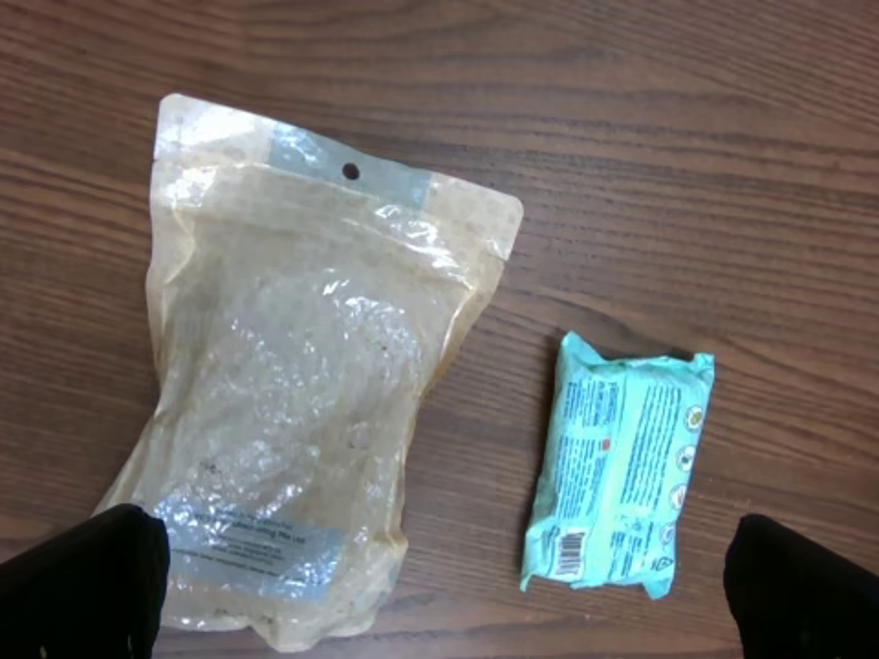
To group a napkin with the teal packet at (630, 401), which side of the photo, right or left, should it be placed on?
right
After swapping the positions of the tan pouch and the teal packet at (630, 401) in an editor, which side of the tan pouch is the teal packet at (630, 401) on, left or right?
left
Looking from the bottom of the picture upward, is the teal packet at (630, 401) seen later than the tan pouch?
no
